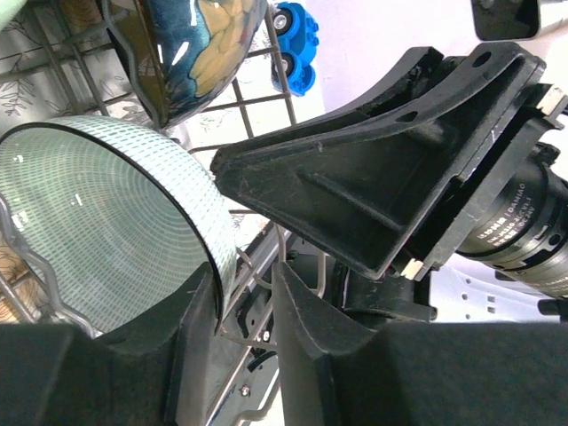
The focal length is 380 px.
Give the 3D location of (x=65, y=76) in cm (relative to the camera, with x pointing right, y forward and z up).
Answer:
(-12.2, 20.3, 7.6)

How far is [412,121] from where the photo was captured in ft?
0.49

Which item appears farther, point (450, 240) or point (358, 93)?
point (358, 93)

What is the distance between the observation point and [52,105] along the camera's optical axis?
196mm

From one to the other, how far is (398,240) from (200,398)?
4.04 inches

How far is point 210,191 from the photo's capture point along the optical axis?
0.413ft

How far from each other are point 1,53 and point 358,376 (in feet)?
0.71

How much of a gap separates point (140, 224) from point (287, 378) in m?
0.11

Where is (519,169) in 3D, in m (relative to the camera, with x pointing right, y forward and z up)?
(0.102, 0.174, 0.019)

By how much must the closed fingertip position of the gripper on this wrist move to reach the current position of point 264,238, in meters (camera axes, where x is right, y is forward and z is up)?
(-0.006, 0.260, -0.007)

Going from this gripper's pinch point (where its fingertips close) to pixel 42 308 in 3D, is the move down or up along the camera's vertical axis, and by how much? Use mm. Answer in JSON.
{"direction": "down", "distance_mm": 30}

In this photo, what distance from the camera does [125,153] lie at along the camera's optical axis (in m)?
0.11

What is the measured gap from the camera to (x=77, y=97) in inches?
8.26

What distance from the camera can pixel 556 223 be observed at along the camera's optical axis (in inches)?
7.22

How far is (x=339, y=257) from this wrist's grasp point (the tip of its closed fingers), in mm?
43

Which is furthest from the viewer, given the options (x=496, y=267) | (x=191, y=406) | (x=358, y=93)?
(x=358, y=93)

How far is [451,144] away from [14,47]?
0.21 metres

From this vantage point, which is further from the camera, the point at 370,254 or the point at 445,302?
the point at 445,302

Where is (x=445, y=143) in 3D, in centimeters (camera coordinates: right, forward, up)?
(6.2, 15.4, 2.7)

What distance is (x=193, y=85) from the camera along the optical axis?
0.16 metres

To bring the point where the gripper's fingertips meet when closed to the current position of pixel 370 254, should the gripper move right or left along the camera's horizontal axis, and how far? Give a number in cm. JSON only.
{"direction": "right", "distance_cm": 5.2}

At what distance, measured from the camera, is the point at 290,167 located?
0.16 m

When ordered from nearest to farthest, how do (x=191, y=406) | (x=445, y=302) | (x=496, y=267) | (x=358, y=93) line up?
(x=191, y=406) → (x=496, y=267) → (x=445, y=302) → (x=358, y=93)

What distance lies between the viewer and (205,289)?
110mm

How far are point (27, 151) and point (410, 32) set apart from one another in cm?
56.0

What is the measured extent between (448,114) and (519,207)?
57 millimetres

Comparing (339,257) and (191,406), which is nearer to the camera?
(191,406)
